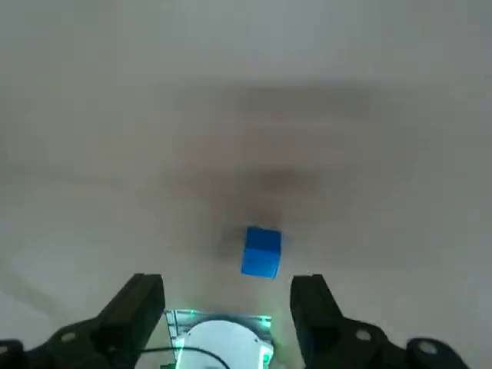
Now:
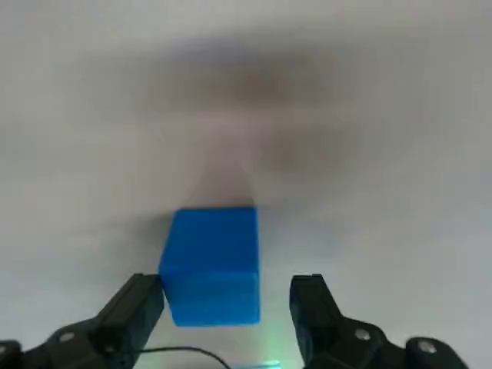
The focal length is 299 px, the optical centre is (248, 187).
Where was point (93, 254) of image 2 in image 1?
[205, 237]
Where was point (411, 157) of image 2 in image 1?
[348, 225]
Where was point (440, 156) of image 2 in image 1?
[359, 227]
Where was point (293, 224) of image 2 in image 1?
[296, 242]
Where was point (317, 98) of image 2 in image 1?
[315, 197]
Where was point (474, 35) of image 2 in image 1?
[371, 190]
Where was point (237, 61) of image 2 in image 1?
[289, 181]
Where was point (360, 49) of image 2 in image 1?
[332, 186]
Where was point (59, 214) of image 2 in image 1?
[200, 217]
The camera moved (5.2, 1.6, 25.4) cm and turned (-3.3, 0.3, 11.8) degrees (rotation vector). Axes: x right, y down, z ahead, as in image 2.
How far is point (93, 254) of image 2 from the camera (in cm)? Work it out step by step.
In image 1: (205, 237)
Lens distortion: small
Without the rotation = (205, 237) rotated by (3.3, -0.3, -11.8) degrees = (213, 227)
Parallax in x = 213 - 93 = 120 px
Pixels from centre = 213 - 248 = -35 px
Depth = (focal length * move right - pixels from centre * move ahead) / parallax = (299 * 5.2 - (-35) * 25.4) / 120 = (1554.8 - (-889)) / 120 = 2443.8 / 120 = 20.4 cm
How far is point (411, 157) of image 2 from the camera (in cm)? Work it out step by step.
In image 1: (348, 225)
Lens distortion: small
Without the rotation = (348, 225) rotated by (3.3, -0.3, -11.8) degrees = (350, 187)
Parallax in x = 350 - 411 = -61 px
Pixels from centre = 350 - 248 = 102 px
Depth = (focal length * move right - pixels from centre * move ahead) / parallax = (299 * 5.2 - 102 * 25.4) / (-61) = (1554.8 - 2590.8) / (-61) = -1036 / (-61) = 17.0 cm
